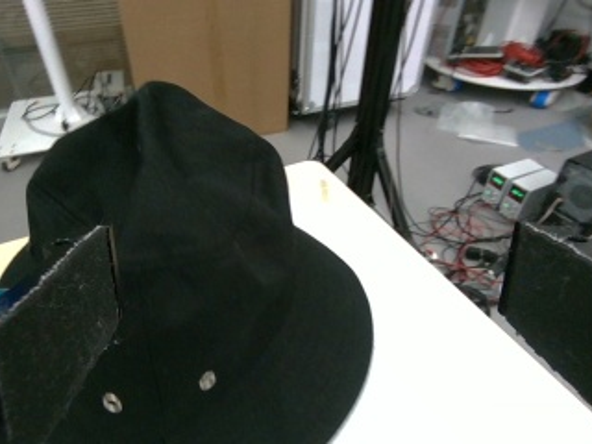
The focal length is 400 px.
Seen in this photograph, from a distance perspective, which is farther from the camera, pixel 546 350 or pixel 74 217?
pixel 74 217

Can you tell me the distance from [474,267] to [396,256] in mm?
1030

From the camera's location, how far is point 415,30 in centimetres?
217.1

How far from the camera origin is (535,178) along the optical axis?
5.387ft

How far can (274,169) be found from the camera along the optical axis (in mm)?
236

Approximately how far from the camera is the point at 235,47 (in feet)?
6.090

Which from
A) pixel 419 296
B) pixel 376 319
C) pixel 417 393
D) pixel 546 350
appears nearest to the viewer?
pixel 546 350

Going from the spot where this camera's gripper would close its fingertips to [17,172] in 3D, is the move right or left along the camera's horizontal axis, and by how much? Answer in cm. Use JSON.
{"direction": "left", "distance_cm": 131.5}

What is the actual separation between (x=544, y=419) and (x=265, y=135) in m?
1.946

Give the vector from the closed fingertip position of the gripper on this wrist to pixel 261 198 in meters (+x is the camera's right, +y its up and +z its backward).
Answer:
(-0.019, 0.019, -0.104)

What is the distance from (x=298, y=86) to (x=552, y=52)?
1.785 meters

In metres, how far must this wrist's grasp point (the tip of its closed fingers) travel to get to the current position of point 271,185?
0.120

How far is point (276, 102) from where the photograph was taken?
210.2cm

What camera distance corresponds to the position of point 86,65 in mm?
2290

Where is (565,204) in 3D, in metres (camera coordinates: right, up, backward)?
(0.901, 0.059, -1.413)

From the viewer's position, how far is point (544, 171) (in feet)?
5.517

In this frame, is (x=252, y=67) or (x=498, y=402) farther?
(x=252, y=67)

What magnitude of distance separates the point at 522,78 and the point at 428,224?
1.476m

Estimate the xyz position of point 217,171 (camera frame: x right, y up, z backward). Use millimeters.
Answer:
(-41, 27, -209)

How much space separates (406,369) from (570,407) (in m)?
0.159

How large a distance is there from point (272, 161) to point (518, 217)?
1646 mm

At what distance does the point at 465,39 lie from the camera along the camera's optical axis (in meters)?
2.841

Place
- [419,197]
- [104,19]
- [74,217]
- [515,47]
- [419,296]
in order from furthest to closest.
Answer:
[515,47] → [104,19] → [419,197] → [419,296] → [74,217]

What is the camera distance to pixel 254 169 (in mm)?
228

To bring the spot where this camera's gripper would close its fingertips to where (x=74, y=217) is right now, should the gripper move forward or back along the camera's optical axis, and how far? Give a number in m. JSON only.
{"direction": "forward", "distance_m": 0.084}

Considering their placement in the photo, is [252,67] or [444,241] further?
[252,67]

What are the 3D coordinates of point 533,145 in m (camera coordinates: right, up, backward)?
(1.252, 0.407, -2.212)
